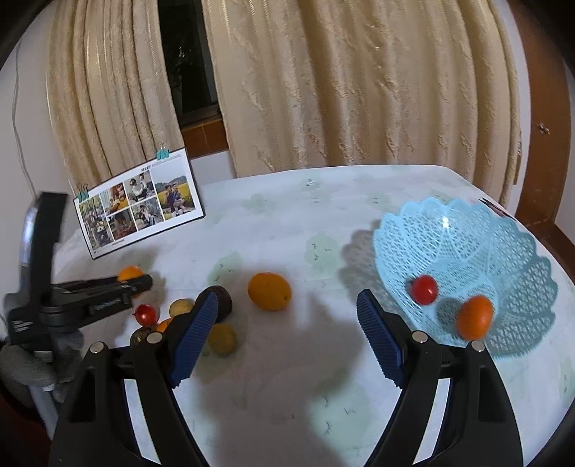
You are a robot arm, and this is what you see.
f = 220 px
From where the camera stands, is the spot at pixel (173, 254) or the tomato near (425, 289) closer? The tomato near (425, 289) is closer.
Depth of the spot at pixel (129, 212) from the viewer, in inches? It's about 14.3 in away.
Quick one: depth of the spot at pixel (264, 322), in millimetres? Estimated at 199 mm.
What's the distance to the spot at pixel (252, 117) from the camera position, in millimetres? Depth: 608 mm.
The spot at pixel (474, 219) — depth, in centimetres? The camera is 20.4 cm from the spot at pixel (474, 219).
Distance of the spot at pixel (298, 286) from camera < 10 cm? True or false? false
